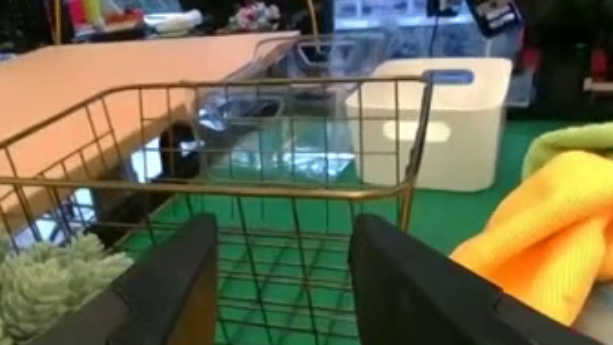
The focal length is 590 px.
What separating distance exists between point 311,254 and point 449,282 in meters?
0.400

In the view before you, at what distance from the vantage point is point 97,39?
7.413 ft

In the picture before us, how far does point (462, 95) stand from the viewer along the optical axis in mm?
620

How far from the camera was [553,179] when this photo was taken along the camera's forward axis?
0.342 metres

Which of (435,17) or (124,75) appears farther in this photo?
(435,17)

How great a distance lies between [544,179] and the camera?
346 mm

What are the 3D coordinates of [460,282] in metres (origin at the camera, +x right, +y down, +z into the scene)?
(0.020, 0.014, 0.083)

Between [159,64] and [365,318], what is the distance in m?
1.131

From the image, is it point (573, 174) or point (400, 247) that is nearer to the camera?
point (400, 247)

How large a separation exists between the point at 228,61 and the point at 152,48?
322 millimetres

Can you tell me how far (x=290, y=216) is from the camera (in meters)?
0.543

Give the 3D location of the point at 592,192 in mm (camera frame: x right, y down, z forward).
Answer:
(141, 10, 321)

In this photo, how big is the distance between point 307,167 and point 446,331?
54.4cm

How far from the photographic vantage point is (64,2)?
244.9 cm

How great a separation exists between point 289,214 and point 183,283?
0.467 meters

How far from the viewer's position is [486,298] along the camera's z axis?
0.078m

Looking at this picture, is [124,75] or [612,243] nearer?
[612,243]

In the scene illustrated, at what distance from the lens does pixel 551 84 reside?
712 millimetres

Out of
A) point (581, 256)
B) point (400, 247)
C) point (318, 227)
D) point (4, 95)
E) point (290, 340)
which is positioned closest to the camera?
point (400, 247)

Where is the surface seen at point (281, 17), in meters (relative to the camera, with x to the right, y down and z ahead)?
(-0.101, -0.597, 2.259)

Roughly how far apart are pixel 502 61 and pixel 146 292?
0.688 meters

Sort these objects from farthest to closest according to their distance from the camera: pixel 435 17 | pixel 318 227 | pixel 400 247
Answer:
1. pixel 435 17
2. pixel 318 227
3. pixel 400 247

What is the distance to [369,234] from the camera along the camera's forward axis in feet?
0.333
